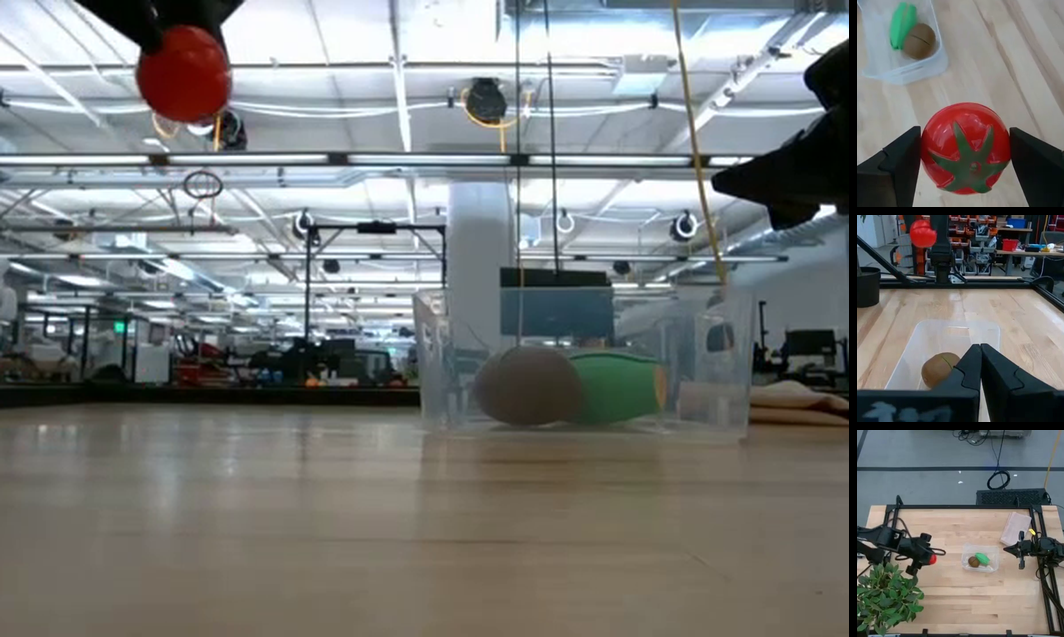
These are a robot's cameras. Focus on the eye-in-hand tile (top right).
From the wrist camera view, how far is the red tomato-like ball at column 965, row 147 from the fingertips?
About 1.8 cm.
